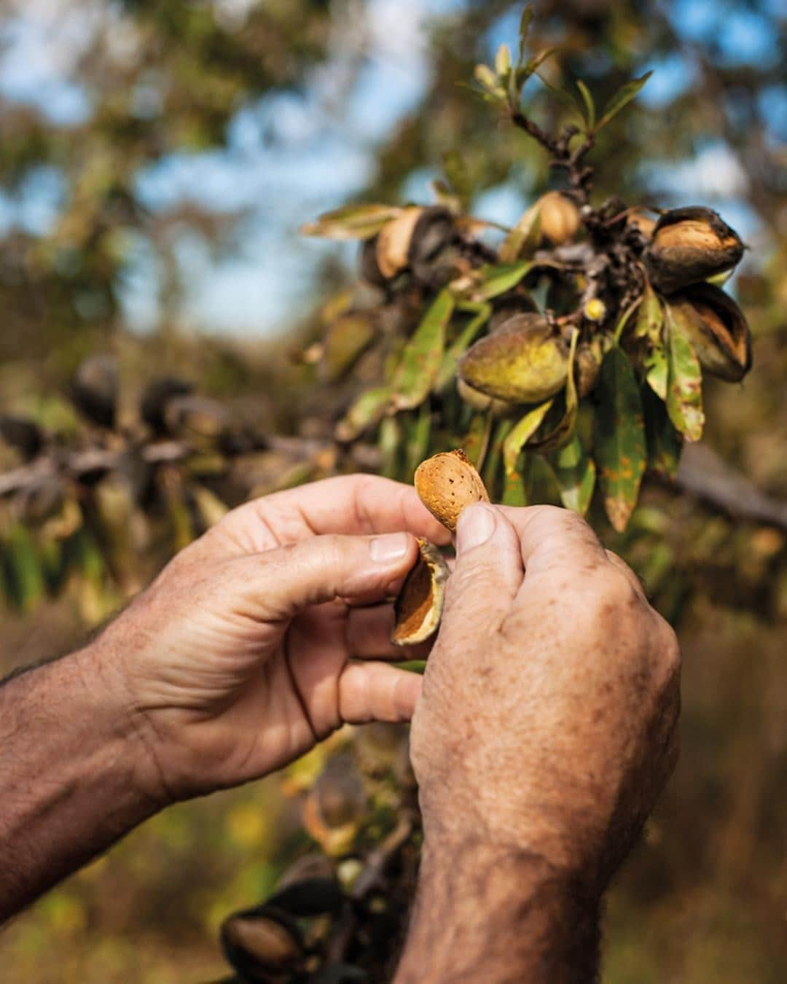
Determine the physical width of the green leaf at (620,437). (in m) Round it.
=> about 0.02 metres
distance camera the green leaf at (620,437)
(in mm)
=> about 560 millimetres
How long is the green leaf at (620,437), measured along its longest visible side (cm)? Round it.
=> about 8 centimetres
